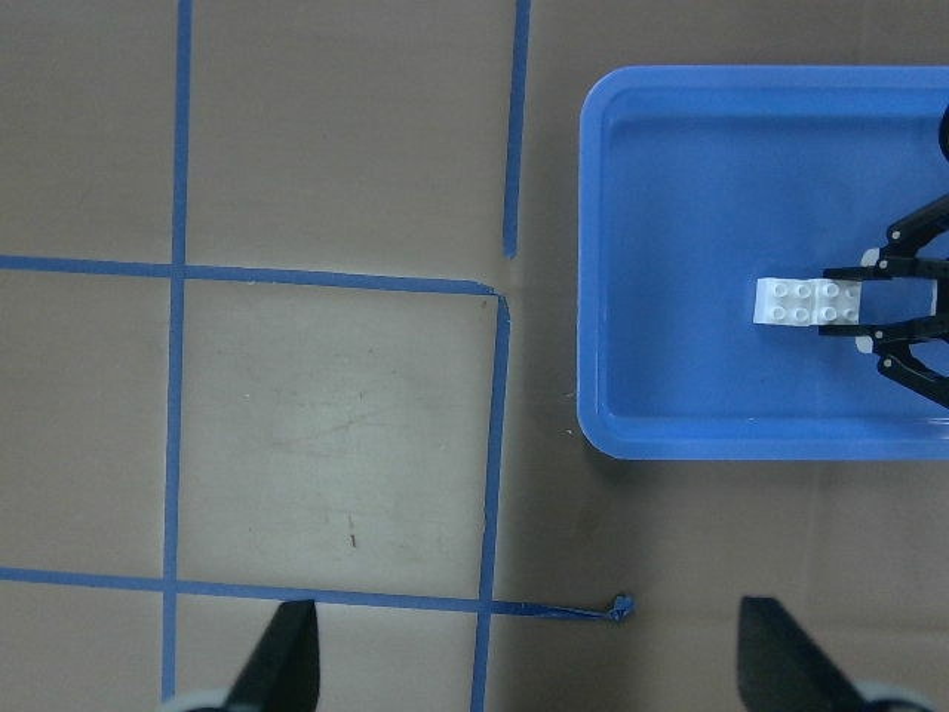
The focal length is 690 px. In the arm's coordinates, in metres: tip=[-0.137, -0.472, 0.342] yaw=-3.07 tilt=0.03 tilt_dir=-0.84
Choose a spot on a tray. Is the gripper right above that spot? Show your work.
Tray: at (743, 441)
Where the gripper would land: (505, 398)
Gap right in the picture ≈ 0.165 m
Gap up in the picture ≈ -0.027 m
Picture right, in the arm's axes = (cos(yaw), sin(yaw)) = (cos(-3.07), sin(-3.07)) = (-0.997, -0.072)
Picture up, in the arm's axes = (-sin(yaw), cos(yaw)) = (0.072, -0.997)
Move = gap right * picture right + gap up * picture up = 0.165 * (-0.997, -0.072) + (-0.027) * (0.072, -0.997) = (-0.166, 0.015) m
New position = tip + move = (-0.137, -0.472) + (-0.166, 0.015) = (-0.303, -0.457) m
Length of the move = sqrt((-0.166)^2 + 0.015^2) = 0.167 m
Lined up (within 0.02 m)? 0.167 >= 0.02, so no
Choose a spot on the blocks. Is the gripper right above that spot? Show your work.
Blocks: at (805, 301)
Where the gripper would land: (505, 398)
Gap right in the picture ≈ 0.208 m
Gap up in the picture ≈ 0.069 m
Picture right, in the arm's axes = (cos(yaw), sin(yaw)) = (cos(-3.07), sin(-3.07)) = (-0.997, -0.072)
Picture up, in the arm's axes = (-sin(yaw), cos(yaw)) = (0.072, -0.997)
Move = gap right * picture right + gap up * picture up = 0.208 * (-0.997, -0.072) + 0.069 * (0.072, -0.997) = (-0.202, -0.084) m
New position = tip + move = (-0.137, -0.472) + (-0.202, -0.084) = (-0.339, -0.556) m
Length of the move = sqrt((-0.202)^2 + (-0.084)^2) = 0.219 m
Lined up (within 0.02 m)? 0.219 >= 0.02, so no
